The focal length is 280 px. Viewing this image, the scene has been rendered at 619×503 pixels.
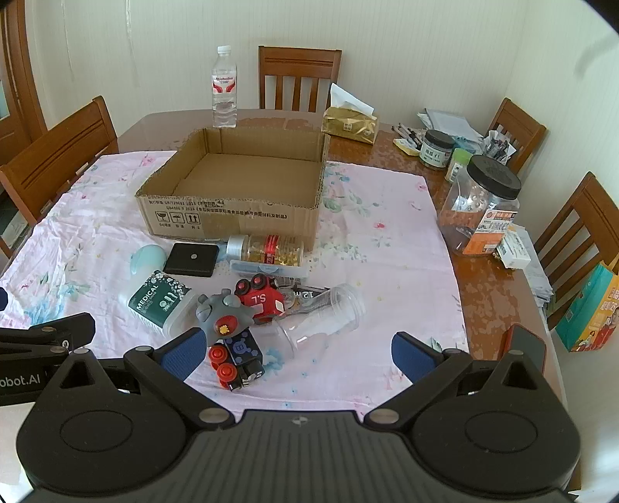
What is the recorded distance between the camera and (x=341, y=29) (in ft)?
3.27

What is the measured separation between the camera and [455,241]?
16.07 inches

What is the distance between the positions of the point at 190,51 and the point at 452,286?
60.33 inches

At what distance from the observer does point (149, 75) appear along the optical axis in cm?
116.6

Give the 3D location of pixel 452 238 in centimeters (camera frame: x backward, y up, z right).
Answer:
(-41.4, 4.2, 24.4)

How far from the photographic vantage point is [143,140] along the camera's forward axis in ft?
2.05

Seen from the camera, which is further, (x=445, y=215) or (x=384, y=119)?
(x=384, y=119)

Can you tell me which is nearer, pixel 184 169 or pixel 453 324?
pixel 453 324

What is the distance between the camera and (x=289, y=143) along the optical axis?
1.699 feet

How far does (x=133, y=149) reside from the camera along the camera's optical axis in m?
0.59

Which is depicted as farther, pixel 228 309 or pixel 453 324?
pixel 453 324

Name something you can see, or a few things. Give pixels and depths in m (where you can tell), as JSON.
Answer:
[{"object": "transparent smooth plastic cup", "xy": [329, 315]}, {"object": "toys", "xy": [247, 313], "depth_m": 0.264}, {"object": "empty cardboard box", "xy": [232, 216], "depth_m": 0.353}]

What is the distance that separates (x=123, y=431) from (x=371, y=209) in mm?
468

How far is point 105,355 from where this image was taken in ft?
0.89

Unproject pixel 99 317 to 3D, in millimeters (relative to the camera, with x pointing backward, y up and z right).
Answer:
(-302, -67, -258)

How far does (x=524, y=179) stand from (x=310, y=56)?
45.77 inches

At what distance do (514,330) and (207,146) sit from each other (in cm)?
62.6

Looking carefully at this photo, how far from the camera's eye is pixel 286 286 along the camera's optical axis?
33.7cm
